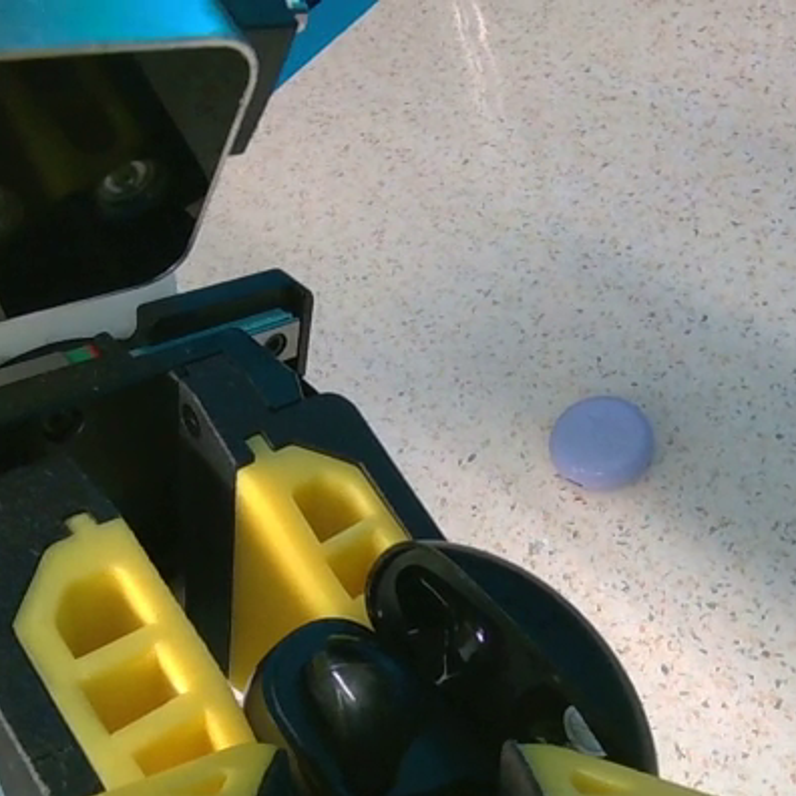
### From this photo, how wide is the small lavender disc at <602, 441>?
roughly 2.0 in

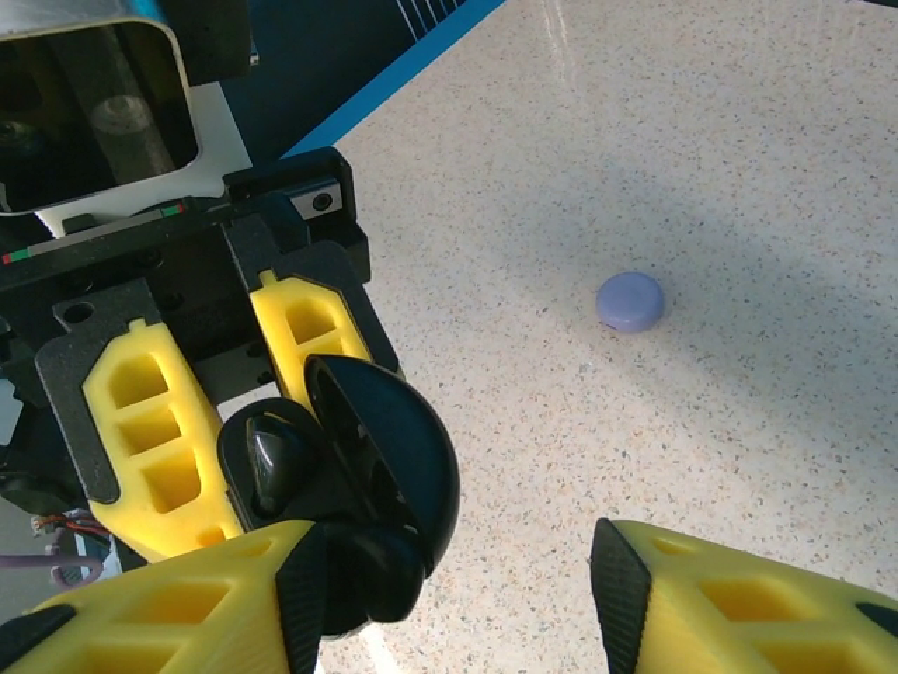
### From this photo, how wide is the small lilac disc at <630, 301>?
roughly 1.9 in

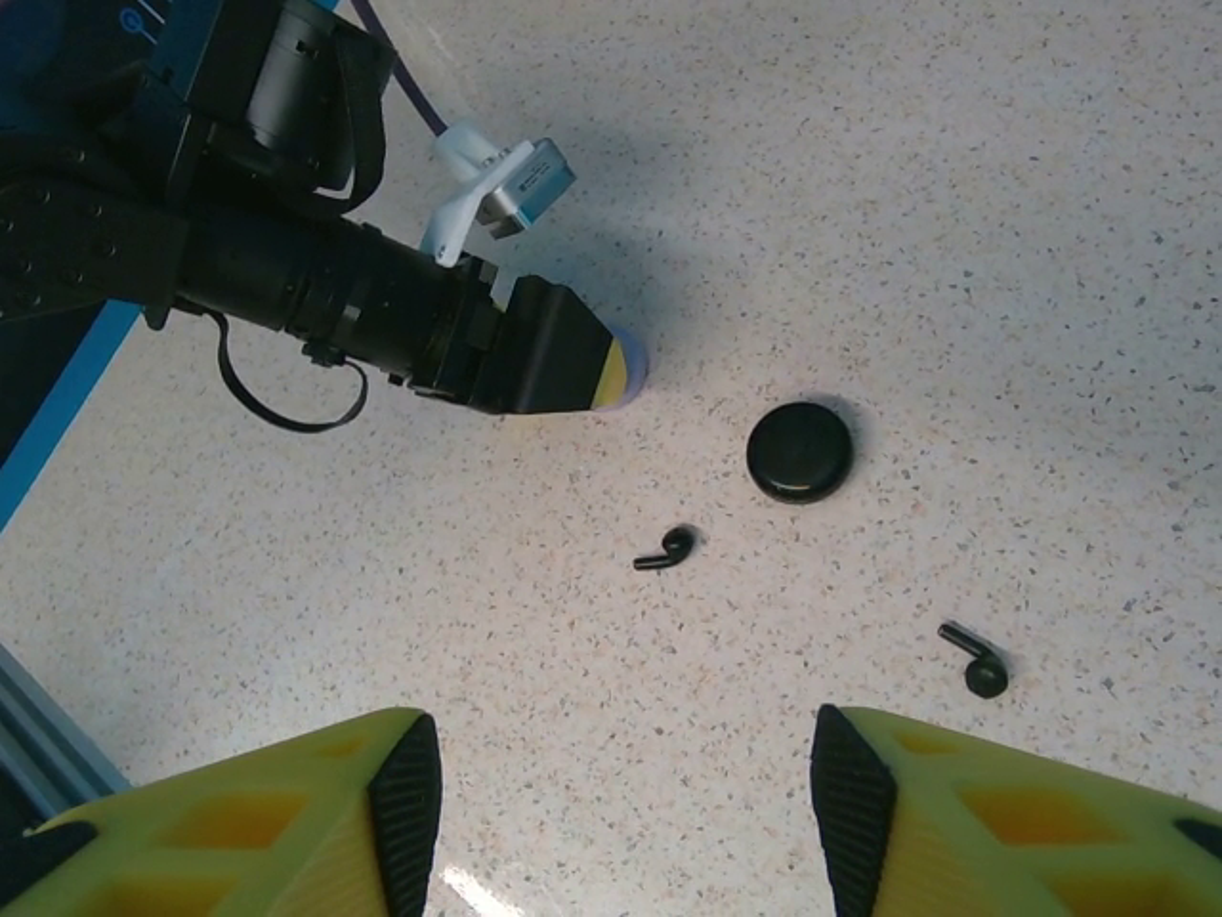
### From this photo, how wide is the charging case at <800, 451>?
roughly 1.9 in

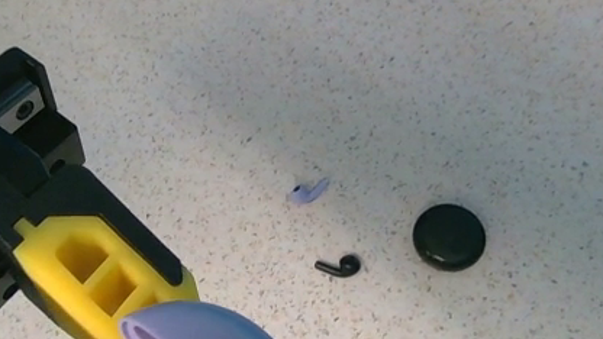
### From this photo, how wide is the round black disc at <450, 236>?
roughly 1.9 in

